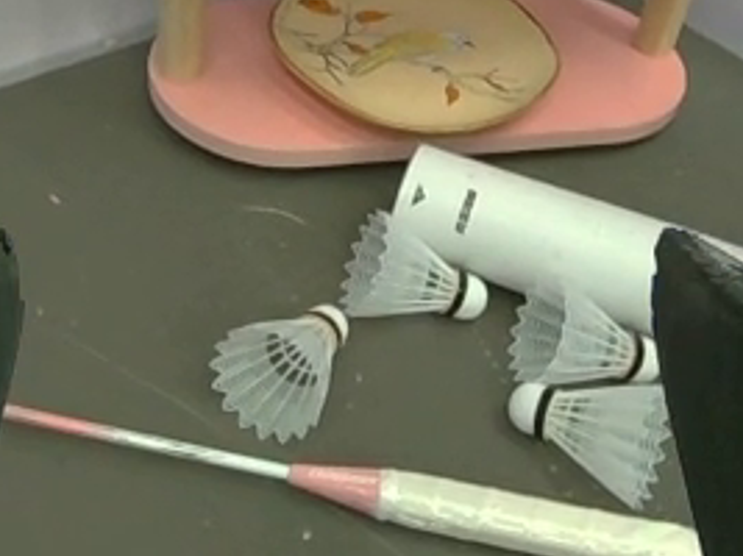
- Is the gripper opening of 4 inches too narrow to fit around the white shuttlecock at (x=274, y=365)? True or false?
= False
- The long white tube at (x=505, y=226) is fixed in place; which horizontal direction should the white shuttlecock be shifted to reach it?
= right
- With the white shuttlecock as the reference, is the long white tube down or up on screen?
= up
